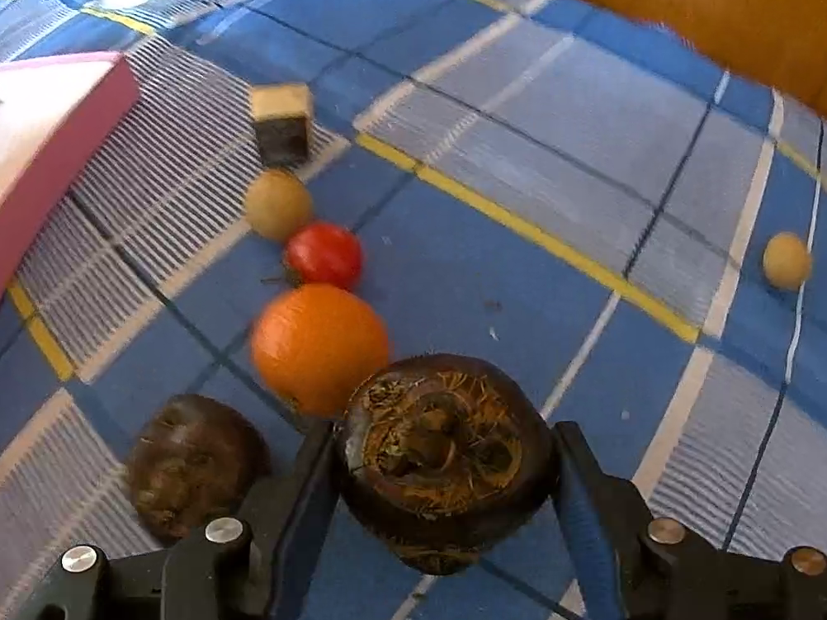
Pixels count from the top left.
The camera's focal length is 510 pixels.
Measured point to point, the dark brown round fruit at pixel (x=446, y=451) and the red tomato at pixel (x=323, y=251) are 8.6 centimetres apart.
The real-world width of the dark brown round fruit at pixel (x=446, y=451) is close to 4.6 centimetres.
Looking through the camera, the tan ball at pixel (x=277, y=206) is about 17.1 centimetres away.
